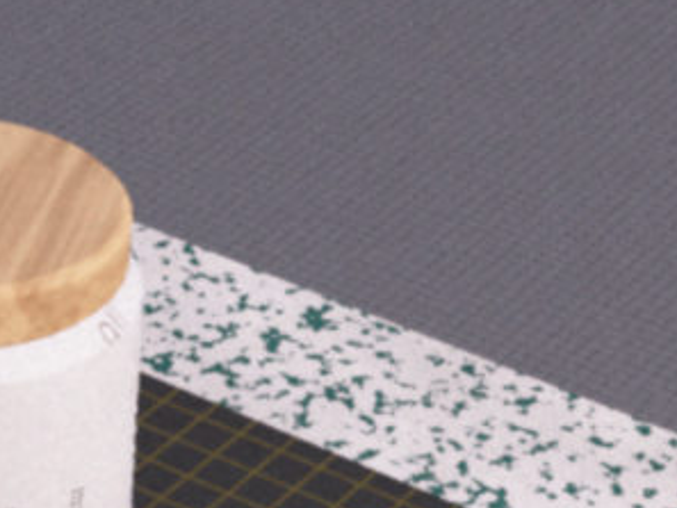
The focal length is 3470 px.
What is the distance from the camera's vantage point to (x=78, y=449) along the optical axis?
2.333 feet

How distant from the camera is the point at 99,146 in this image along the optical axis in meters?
2.567

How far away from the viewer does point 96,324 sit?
2.314 ft

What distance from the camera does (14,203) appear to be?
0.711 meters

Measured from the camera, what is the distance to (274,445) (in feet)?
2.792

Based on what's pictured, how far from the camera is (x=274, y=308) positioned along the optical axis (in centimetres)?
90.9

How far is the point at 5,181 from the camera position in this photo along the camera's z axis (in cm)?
71.9
